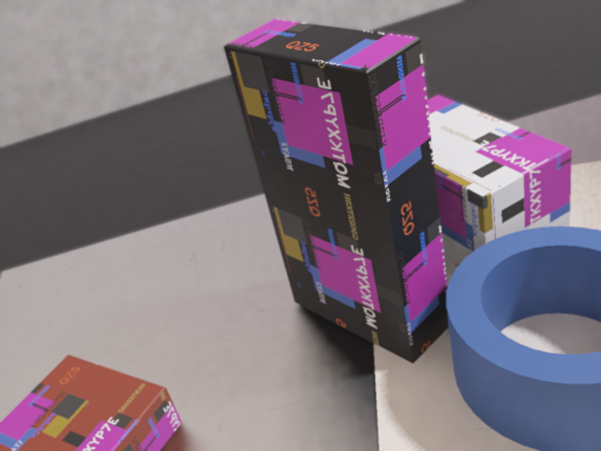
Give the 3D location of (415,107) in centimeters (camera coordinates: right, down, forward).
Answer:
(5.1, -5.2, 30.6)

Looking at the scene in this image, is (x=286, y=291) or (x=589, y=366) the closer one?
(x=589, y=366)

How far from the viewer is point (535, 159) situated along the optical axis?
376 mm

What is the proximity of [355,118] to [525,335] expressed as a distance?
163mm

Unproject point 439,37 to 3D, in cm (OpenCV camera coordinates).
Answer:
(56.7, -77.1, 281.4)

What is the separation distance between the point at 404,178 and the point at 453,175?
0.07 metres

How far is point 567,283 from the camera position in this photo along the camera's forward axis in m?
0.37

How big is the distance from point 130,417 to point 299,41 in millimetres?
202

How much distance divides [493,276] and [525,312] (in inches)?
1.70

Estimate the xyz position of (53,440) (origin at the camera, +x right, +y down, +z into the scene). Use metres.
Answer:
(-0.123, 0.107, 0.343)

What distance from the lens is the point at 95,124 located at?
280.6 centimetres

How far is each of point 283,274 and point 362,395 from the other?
121 millimetres

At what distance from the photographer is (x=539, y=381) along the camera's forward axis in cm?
28.8

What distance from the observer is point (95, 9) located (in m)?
2.66

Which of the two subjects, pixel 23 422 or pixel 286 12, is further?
pixel 286 12

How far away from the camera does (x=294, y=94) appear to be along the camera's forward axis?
0.32 m

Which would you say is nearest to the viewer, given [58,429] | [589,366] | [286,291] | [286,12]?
[589,366]

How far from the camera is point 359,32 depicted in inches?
12.33

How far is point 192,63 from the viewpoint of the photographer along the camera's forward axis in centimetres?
287.6

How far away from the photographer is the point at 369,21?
3.02m

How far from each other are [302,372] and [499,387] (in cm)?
11.8

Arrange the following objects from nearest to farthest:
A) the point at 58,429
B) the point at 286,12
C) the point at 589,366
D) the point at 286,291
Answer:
the point at 589,366, the point at 58,429, the point at 286,291, the point at 286,12
